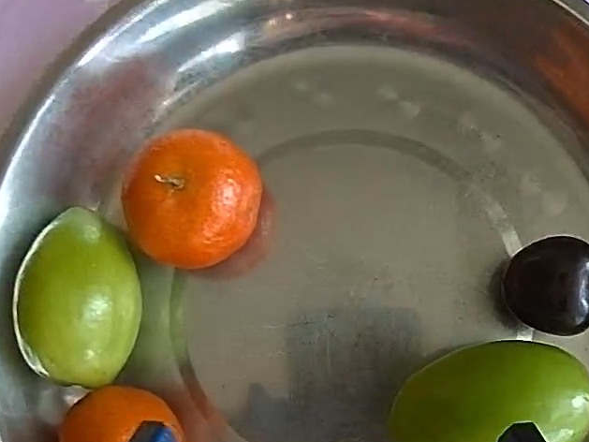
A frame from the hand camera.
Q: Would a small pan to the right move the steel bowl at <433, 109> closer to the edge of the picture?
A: No
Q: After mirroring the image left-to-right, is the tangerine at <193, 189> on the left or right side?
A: Right
